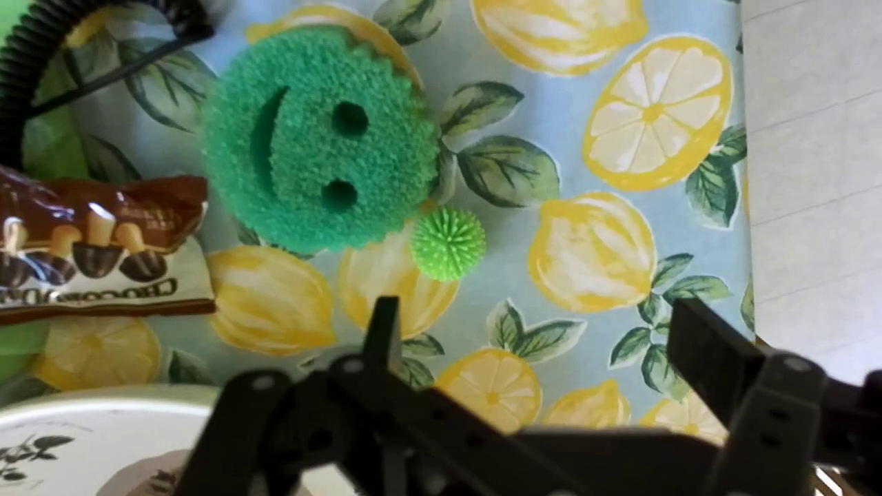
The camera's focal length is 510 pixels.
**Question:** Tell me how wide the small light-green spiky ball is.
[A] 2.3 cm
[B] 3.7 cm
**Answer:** B

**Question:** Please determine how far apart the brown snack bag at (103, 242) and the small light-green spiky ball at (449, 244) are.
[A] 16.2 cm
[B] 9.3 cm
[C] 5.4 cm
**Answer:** A

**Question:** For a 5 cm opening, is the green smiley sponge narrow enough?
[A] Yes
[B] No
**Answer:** B

